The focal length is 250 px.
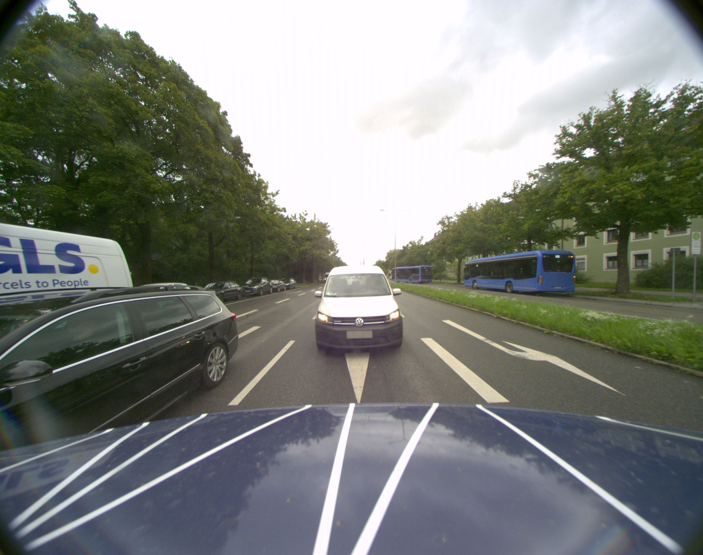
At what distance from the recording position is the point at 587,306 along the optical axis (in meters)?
12.4

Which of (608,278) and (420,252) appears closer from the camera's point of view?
(608,278)

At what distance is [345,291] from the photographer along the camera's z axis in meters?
7.64

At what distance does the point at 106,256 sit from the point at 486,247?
103 ft

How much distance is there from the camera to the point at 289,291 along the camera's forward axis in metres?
28.6

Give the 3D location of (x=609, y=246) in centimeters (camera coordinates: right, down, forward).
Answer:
(2823, -375, 2721)

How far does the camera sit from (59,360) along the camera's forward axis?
7.23 ft

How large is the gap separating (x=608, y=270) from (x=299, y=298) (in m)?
33.5

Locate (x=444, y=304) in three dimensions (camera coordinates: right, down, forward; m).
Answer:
(4.61, 1.21, 12.41)

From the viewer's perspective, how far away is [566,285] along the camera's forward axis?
667 inches

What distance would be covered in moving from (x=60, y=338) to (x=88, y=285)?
4.53m

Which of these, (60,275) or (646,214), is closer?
(60,275)

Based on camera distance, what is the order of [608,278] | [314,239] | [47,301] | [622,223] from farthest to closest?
1. [314,239]
2. [608,278]
3. [622,223]
4. [47,301]

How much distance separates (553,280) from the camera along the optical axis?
16.9 meters

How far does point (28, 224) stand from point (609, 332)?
31.3 meters

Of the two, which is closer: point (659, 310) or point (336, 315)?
point (336, 315)

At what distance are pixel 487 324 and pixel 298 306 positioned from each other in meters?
9.63

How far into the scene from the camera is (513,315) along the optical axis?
730 cm

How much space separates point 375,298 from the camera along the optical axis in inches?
216

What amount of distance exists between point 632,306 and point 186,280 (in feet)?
111

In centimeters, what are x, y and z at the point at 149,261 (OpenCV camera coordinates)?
(-1133, -102, 1375)

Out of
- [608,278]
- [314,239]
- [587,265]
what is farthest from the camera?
[314,239]

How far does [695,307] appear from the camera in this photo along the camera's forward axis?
11.4 meters
